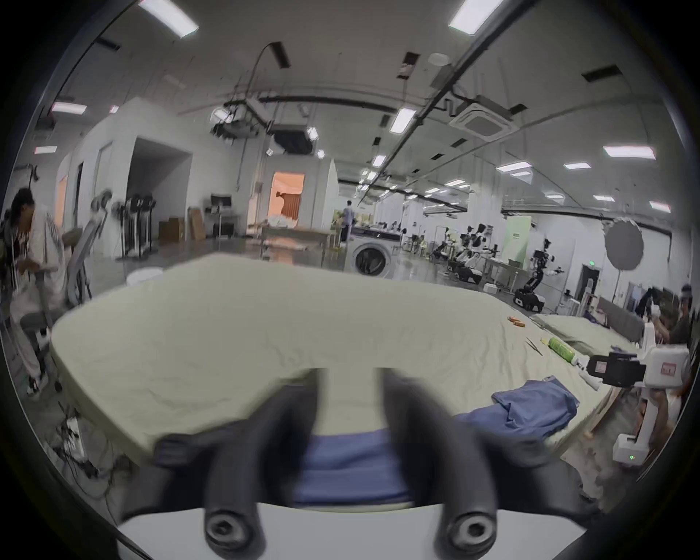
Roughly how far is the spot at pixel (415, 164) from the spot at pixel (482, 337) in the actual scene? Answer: 9.92 meters
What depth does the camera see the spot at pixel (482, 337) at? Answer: 0.65 meters
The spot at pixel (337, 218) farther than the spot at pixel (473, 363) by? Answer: 7.01 meters
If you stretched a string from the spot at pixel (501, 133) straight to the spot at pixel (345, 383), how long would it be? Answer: 4.68 meters
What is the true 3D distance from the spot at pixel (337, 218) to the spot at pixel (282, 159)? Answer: 3.00 meters
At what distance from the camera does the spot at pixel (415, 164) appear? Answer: 8.41 meters
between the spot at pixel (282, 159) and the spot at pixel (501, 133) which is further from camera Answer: The spot at pixel (282, 159)
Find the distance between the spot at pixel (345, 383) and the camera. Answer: 0.38 meters
